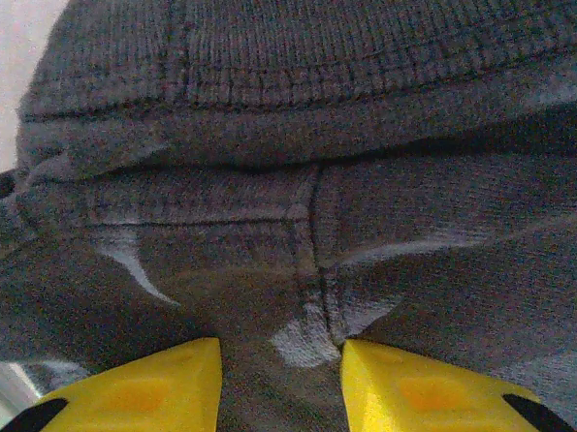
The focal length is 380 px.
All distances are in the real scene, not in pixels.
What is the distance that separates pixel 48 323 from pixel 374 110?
8.1 cm

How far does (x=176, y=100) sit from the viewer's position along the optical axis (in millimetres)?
65

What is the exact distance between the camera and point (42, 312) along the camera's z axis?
81mm

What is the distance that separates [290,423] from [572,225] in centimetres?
7.9

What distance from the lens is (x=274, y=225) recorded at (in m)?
0.070

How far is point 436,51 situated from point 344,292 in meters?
0.048

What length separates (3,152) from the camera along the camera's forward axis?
0.283ft

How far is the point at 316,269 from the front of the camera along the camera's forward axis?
0.242ft

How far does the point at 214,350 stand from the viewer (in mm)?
83

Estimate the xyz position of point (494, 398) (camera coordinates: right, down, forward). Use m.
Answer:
(0.034, 0.030, 0.063)

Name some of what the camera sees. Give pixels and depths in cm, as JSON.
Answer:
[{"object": "shirt", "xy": [313, 165], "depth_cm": 7.3}]

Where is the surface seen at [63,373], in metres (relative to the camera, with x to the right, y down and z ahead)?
(-0.053, 0.037, 0.088)

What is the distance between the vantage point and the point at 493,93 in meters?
0.065

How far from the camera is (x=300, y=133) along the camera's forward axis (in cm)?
6.8
